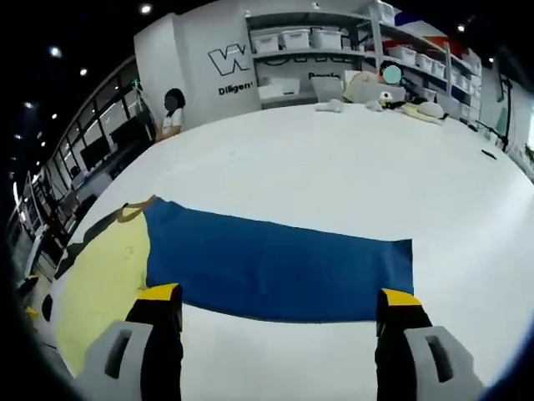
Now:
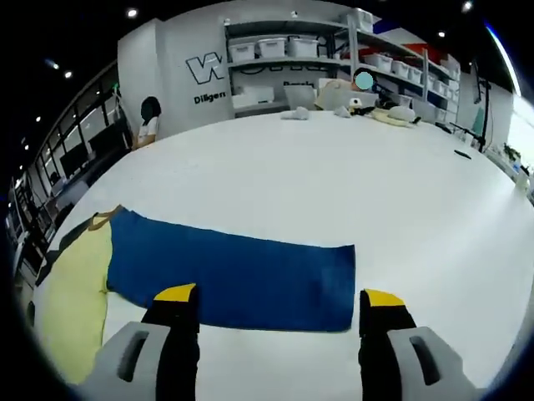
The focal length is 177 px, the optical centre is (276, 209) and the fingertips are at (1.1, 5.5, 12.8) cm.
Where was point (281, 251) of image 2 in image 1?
[338, 243]
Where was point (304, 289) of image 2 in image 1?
[362, 282]
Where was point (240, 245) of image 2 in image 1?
[293, 236]
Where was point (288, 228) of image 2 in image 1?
[332, 220]
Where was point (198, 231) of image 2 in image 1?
[248, 222]
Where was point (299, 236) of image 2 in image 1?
[348, 228]
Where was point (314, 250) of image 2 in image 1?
[372, 243]
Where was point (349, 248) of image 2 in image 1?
[406, 242]
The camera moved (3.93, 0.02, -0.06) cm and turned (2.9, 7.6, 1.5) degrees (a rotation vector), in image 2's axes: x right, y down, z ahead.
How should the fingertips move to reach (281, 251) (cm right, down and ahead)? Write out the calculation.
Match in image 1: (338, 243)
Lens distortion: too large to triangulate
Depth by eye ≈ 18.5 cm
Right of the camera = (x - centre x) * depth / focal length = (281 - 276) * 18.5 / 177 = 0.5 cm
Down from the camera = (y - centre y) * depth / focal length = (251 - 209) * 18.5 / 177 = 4.4 cm
Offset = (right, down, depth) - fingertips = (0.5, 4.4, 18.5) - (1.1, 5.5, 12.8) = (-0.6, -1.1, 5.7) cm
Between the fingers? no
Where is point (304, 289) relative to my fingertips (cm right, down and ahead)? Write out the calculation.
Match in image 1: (362, 282)
Lens distortion: too large to triangulate
Depth by eye ≈ 14.6 cm
Right of the camera ≈ 2.6 cm
Down from the camera ≈ 7.2 cm
Offset = (right, down, depth) - fingertips = (2.6, 7.2, 14.6) - (1.1, 5.5, 12.8) = (1.5, 1.7, 1.8) cm
Between the fingers? no
